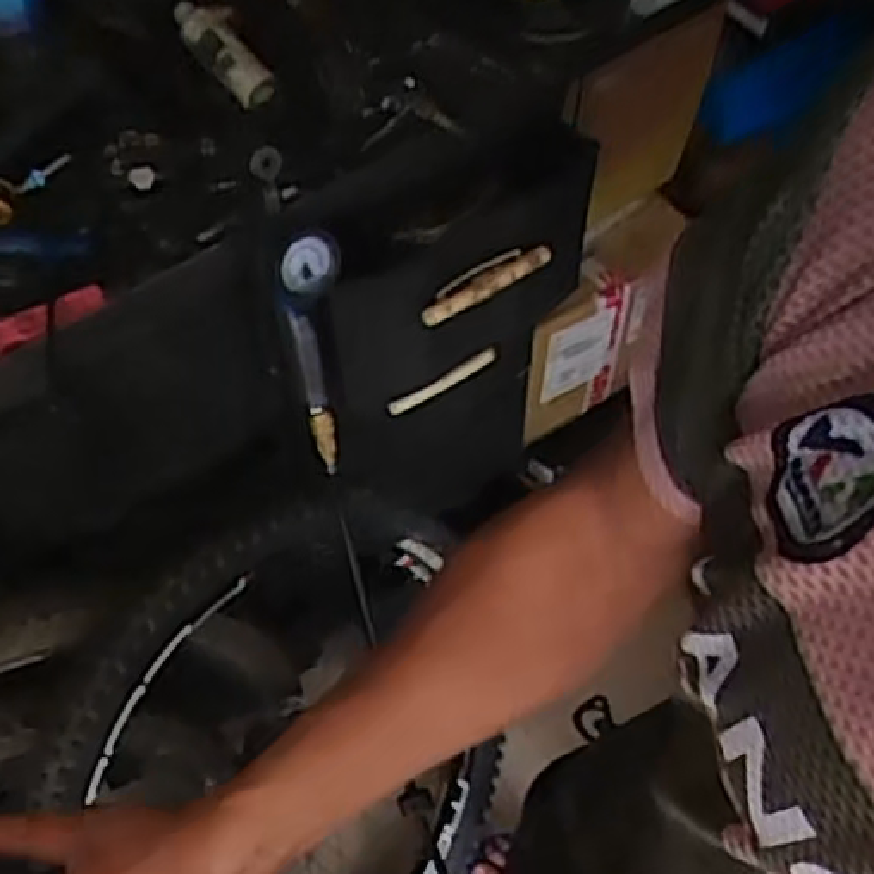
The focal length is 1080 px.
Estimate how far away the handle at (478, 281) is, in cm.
101.3
